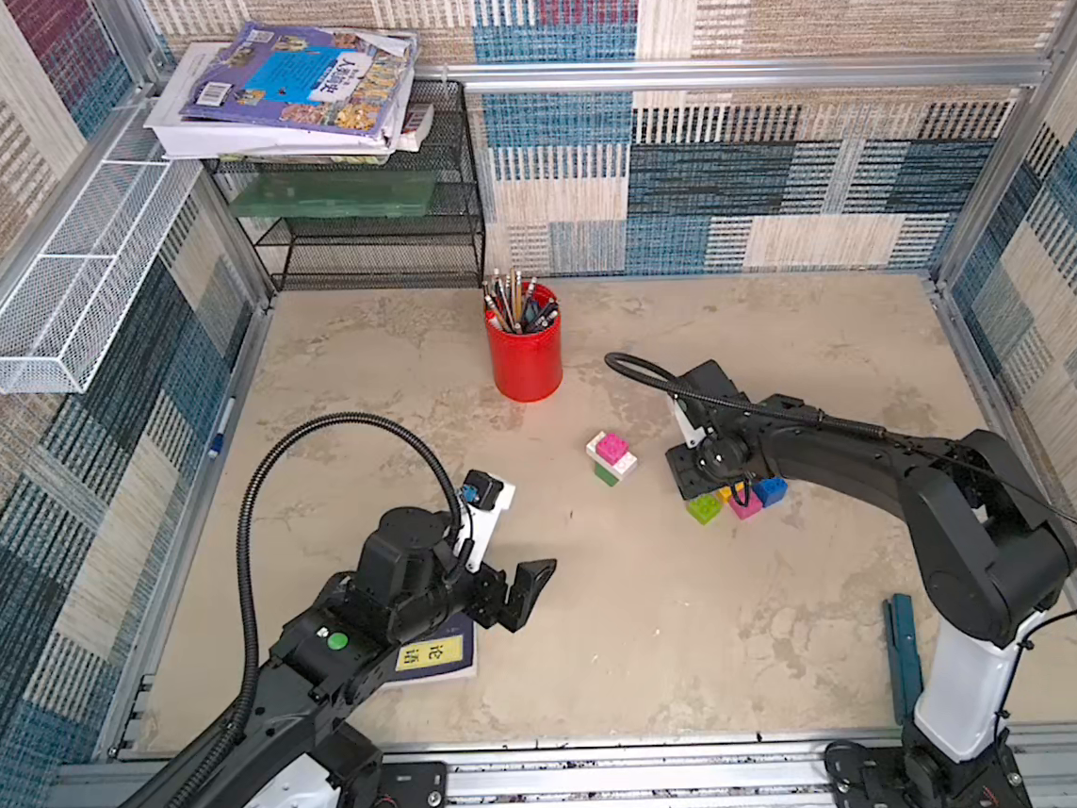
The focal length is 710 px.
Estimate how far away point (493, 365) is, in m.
1.064
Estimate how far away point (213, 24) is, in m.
0.908
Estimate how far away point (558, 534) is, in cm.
95.8
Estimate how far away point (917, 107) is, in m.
1.035
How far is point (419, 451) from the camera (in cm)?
66.4
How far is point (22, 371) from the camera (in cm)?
68.4
